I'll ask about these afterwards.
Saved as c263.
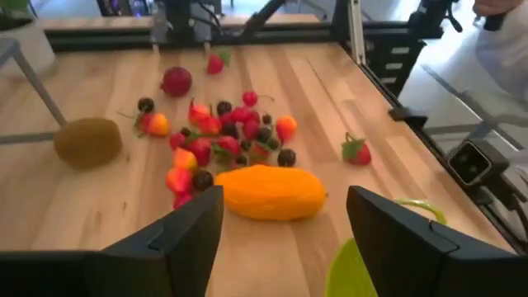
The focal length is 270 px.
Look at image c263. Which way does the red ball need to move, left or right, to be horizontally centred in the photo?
right
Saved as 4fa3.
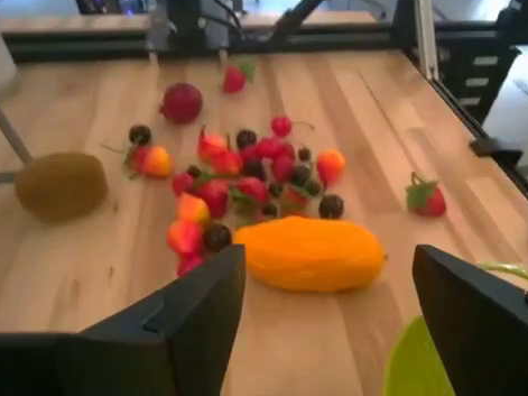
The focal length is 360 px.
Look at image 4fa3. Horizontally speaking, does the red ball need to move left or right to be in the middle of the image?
right
